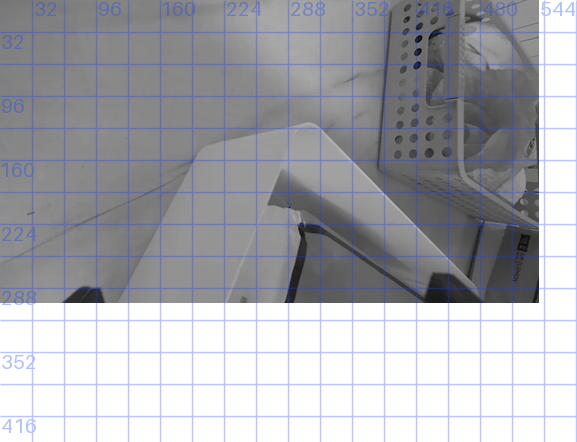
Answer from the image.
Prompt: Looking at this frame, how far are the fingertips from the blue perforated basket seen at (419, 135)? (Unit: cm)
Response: About 27.1 centimeters.

